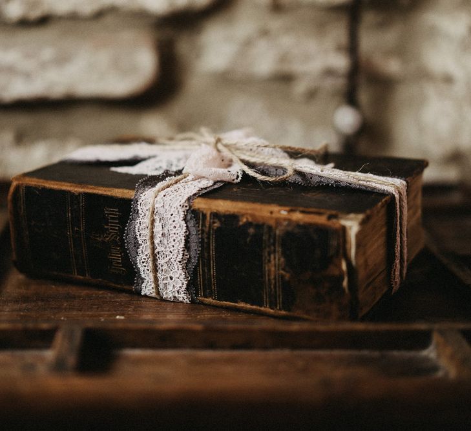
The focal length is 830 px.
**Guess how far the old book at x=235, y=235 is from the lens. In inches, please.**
Somewhere near 18.3 in.

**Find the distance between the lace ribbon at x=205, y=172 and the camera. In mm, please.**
Somewhere near 498 mm.

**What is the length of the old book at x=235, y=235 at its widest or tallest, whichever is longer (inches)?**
I'd put the old book at x=235, y=235 at 9.1 in.

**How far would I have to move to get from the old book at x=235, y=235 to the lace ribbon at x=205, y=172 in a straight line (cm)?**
The distance is about 5.3 cm.

